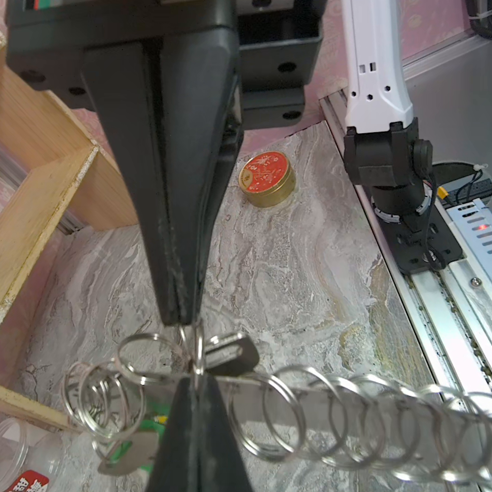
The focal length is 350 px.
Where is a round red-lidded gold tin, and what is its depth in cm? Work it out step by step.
Location: (266, 180)
Edge pixels: (243, 191), (291, 167)
Size in the image = sqrt((291 - 243)^2 + (191 - 167)^2) = 54 px
Real size ≈ 9.3 cm
Distance = focal length * real size / size in the image = 350 * 9.3 / 54 = 60.3 cm
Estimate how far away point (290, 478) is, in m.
0.37
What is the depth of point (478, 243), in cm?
41.1
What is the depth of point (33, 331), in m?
0.76
